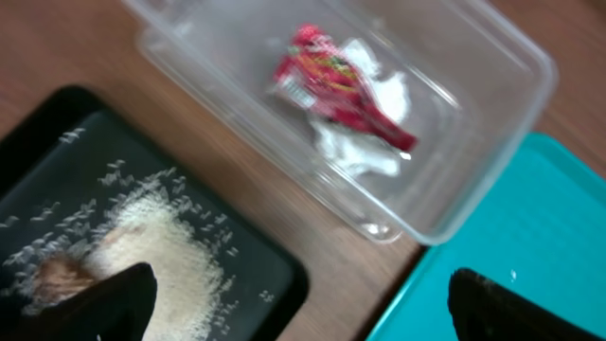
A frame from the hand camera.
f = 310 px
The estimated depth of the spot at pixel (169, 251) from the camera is 275 millimeters.
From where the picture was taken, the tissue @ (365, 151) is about 266 millimeters away.
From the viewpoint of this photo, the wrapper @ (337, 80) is 250 millimeters away.
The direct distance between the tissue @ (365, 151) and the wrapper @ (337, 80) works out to 64 millimeters.
